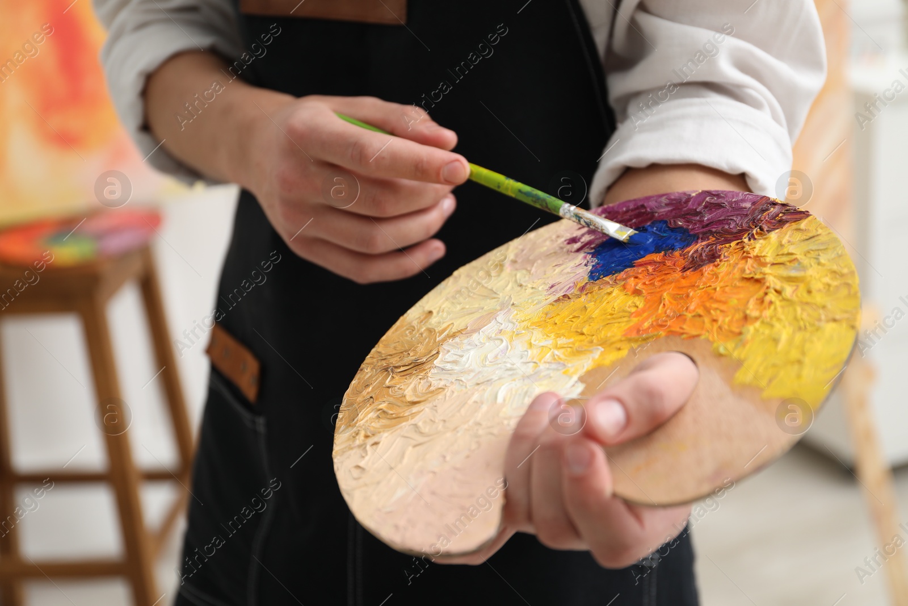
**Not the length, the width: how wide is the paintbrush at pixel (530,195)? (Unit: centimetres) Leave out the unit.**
0.8

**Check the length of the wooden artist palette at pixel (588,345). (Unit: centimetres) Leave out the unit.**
26.8

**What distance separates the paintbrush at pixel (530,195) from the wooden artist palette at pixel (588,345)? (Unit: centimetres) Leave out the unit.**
10.1

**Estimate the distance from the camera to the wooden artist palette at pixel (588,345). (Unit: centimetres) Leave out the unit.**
50.9

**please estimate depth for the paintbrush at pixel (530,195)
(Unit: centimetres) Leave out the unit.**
56.7

